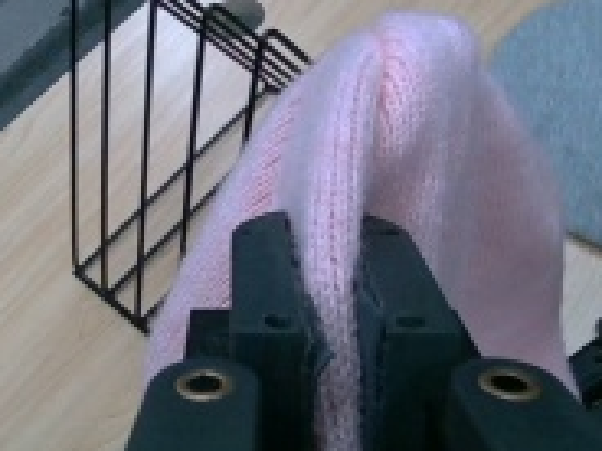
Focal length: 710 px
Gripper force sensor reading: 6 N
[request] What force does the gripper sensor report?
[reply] 6 N
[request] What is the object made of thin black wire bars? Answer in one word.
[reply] Basket
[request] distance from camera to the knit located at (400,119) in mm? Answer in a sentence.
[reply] In camera coordinates, the knit located at (400,119) has a depth of 115 millimeters.
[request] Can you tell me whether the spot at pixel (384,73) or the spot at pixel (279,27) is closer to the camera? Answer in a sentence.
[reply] The spot at pixel (384,73) and the spot at pixel (279,27) differ in depth, and the closer of them is the spot at pixel (384,73).
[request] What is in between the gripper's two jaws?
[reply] Pink knitted fabric
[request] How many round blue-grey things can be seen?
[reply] There is one round blue-grey thing.
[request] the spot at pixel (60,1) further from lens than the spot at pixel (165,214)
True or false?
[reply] True
